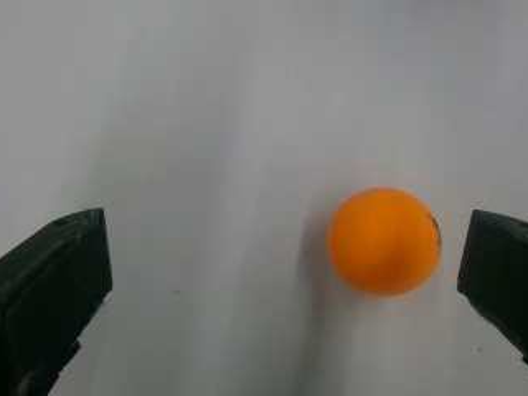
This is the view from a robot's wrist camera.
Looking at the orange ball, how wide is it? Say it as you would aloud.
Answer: four centimetres
